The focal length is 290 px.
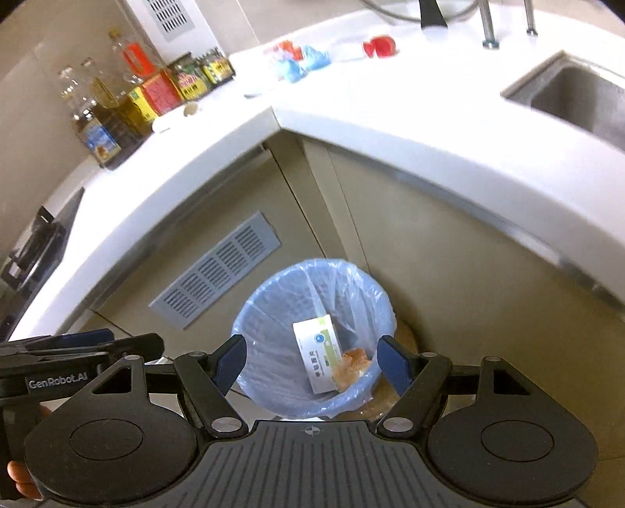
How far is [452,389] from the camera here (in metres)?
0.079

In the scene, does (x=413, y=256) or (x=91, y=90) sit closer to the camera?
(x=413, y=256)

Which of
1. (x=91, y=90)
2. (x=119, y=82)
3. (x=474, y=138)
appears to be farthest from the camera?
(x=119, y=82)

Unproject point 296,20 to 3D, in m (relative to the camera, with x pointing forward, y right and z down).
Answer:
(0.437, -0.026, -0.515)

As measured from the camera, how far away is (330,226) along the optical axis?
21.19 inches

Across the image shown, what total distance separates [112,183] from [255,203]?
309 millimetres

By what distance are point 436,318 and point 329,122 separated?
1.044ft

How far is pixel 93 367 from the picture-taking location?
0.120 m

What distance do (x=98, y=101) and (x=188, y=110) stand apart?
0.228 meters

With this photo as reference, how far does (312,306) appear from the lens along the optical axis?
1.747 feet

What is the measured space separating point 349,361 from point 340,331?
0.067 meters

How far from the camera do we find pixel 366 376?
0.346 meters

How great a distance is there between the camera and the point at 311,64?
359mm

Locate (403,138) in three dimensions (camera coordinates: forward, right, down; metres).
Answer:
(0.203, 0.073, -0.102)

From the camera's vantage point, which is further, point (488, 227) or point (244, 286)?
point (244, 286)

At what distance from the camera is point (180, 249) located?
386 mm

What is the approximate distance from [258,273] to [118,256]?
0.242 metres

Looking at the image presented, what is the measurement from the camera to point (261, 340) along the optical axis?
0.484 metres

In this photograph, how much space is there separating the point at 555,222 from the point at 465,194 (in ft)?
0.227

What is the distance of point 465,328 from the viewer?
0.344 metres

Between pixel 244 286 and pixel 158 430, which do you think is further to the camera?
pixel 244 286

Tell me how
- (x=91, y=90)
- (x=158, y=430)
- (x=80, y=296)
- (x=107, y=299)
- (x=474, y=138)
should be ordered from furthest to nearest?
(x=91, y=90), (x=107, y=299), (x=80, y=296), (x=474, y=138), (x=158, y=430)

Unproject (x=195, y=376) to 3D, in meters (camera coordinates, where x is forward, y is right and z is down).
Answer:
(0.078, -0.034, 0.031)
